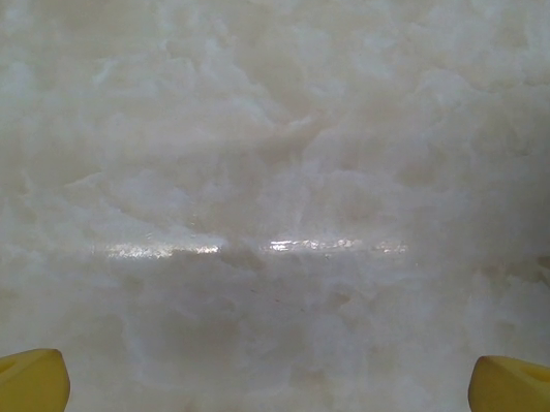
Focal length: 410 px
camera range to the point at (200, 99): 24.1 centimeters.
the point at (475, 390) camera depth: 9.3 centimeters.
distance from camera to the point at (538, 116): 25.8 centimeters.
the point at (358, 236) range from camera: 24.6 centimeters.
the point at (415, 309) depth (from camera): 24.7 centimeters.
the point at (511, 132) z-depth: 25.7 centimeters.
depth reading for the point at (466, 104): 25.5 centimeters.
